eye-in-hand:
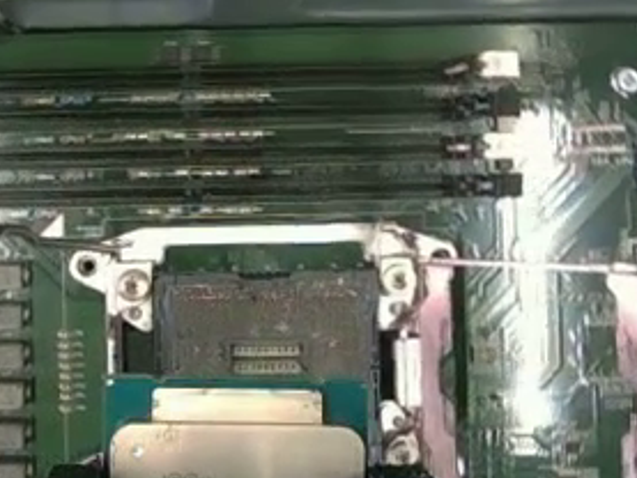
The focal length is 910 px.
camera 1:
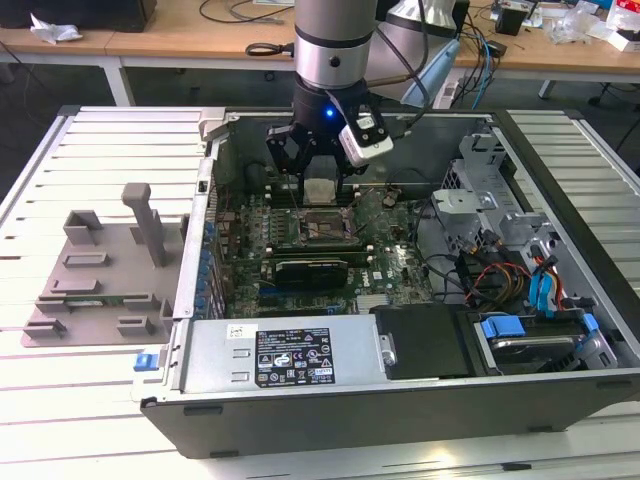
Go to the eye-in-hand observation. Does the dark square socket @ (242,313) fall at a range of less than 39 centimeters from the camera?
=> yes
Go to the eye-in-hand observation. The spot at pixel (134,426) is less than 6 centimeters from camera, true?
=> no
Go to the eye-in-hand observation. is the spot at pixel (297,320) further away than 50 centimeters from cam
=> no
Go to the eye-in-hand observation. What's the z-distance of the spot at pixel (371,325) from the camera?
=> approximately 24.7 centimeters
